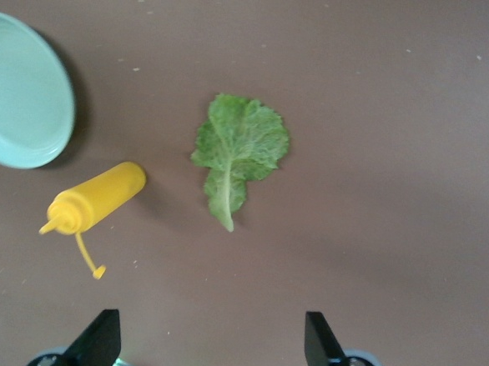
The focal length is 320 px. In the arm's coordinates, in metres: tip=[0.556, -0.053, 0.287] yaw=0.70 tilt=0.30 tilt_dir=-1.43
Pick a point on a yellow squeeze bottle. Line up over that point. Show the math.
Yellow squeeze bottle: at (81, 206)
Where the gripper would land: (260, 170)
Offset right in the image ≈ -0.179 m
Offset up in the image ≈ -0.011 m
Image right, in the arm's axes = (cos(yaw), sin(yaw)) = (cos(0.70), sin(0.70)) = (0.765, 0.644)
Image up, in the arm's axes = (-sin(yaw), cos(yaw)) = (-0.644, 0.765)
Move = offset right · image right + offset up · image up = -0.179 · (0.765, 0.644) + (-0.011) · (-0.644, 0.765) = (-0.130, -0.124) m
Target = tip + move = (0.556, -0.053) + (-0.130, -0.124) = (0.426, -0.177) m
Distance to move = √((-0.130)² + (-0.124)²) = 0.180 m
Lined up already (within 0.02 m)? 0.180 ≥ 0.02, so no
